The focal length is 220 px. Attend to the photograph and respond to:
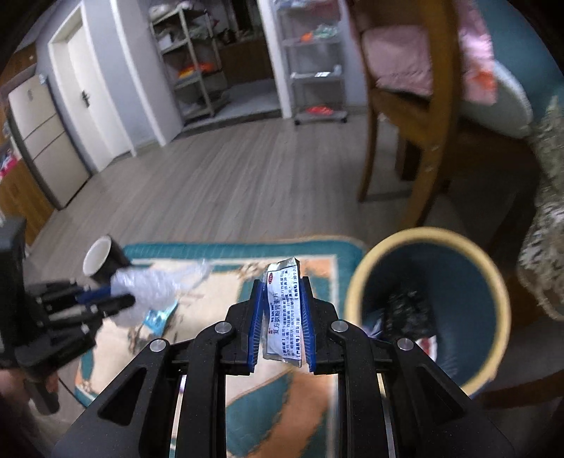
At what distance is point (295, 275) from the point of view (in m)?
0.113

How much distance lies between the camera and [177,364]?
6.2 centimetres

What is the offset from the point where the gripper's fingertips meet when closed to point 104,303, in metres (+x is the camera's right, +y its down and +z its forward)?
(-0.164, 0.028, 0.011)

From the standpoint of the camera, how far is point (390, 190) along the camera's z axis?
737 mm

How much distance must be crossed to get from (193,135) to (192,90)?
0.860 meters

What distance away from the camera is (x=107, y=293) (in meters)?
0.158

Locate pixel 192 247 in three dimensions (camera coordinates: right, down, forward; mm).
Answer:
(-172, 29, 389)

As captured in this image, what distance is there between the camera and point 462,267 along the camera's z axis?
10.39 inches

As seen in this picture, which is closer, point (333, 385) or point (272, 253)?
point (333, 385)

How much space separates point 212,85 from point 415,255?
2.607m

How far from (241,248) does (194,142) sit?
4.681 ft

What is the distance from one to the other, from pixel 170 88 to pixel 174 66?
0.302 metres

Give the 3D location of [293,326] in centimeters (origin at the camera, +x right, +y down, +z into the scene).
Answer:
(0.5, 4.6, 10.1)

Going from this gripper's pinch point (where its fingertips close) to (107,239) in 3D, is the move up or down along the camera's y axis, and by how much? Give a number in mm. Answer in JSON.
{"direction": "up", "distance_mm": 23}

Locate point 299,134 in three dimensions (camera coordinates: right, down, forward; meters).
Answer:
(0.096, -0.566, 1.167)

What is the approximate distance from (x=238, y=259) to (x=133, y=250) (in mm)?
276

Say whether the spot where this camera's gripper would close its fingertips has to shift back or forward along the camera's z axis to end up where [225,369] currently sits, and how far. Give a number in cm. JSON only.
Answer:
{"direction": "back", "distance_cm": 6.5}

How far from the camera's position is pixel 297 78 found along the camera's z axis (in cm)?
104.0

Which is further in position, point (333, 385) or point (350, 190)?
point (350, 190)

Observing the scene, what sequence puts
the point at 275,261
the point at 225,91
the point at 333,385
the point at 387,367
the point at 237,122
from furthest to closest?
the point at 225,91
the point at 237,122
the point at 275,261
the point at 333,385
the point at 387,367

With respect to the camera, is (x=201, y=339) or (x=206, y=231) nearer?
(x=201, y=339)

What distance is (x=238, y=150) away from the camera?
1.165 m

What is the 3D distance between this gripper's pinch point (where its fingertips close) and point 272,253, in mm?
221

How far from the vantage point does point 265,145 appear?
3.743 ft

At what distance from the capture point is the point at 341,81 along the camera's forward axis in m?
1.037

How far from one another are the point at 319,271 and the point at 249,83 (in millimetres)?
3371

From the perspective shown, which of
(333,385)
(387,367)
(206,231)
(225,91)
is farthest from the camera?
(225,91)
